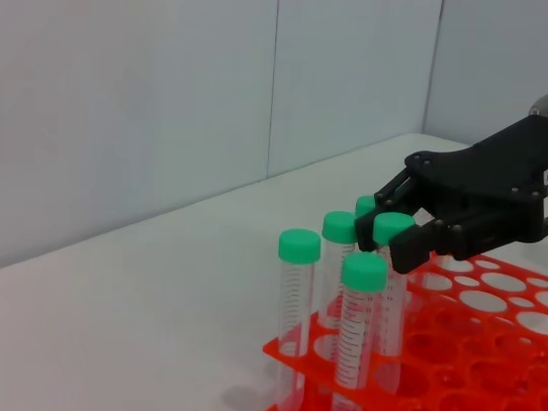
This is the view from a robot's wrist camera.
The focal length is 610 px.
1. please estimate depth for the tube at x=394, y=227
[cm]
Estimated at 30.2 centimetres.
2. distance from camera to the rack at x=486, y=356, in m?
0.336 metres or so.
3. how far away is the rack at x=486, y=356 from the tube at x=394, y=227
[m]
Close to 0.096 metres.
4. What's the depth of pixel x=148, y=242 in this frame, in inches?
Roughly 22.1 inches from the viewpoint.
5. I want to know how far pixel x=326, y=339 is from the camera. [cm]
The camera is 34.5 centimetres from pixel x=326, y=339.
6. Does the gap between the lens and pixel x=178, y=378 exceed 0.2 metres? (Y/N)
Y
